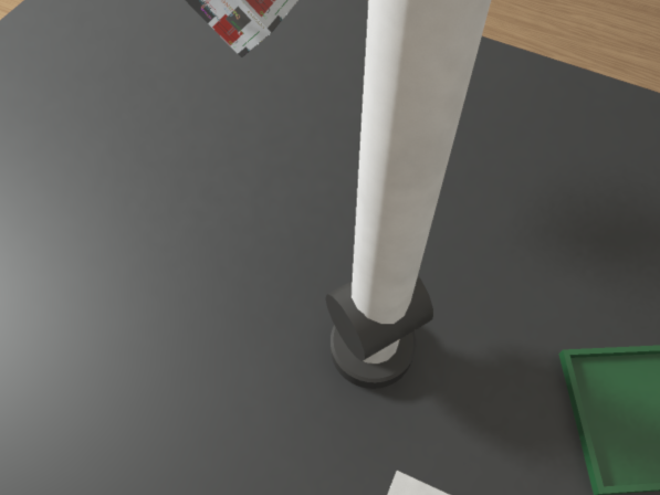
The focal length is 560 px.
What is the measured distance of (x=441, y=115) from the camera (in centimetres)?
34.8

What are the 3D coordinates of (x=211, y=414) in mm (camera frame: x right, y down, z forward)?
(-151, 216, 732)

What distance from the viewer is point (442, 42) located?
0.980ft

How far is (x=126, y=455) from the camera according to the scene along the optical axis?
2.322ft

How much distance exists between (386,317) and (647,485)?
0.40 meters

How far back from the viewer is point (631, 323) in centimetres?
79.2

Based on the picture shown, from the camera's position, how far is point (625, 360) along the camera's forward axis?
0.76 meters

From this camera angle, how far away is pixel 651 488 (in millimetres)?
662

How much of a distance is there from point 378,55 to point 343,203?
0.58m

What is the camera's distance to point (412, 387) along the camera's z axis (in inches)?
29.43

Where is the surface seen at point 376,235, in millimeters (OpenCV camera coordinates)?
(40, -10, 471)

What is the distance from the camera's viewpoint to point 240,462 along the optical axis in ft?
2.30

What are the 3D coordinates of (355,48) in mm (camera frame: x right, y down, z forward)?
(51, -386, 1091)

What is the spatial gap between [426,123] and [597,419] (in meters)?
0.56

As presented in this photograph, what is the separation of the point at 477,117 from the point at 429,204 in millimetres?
624

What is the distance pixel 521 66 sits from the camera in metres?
1.07
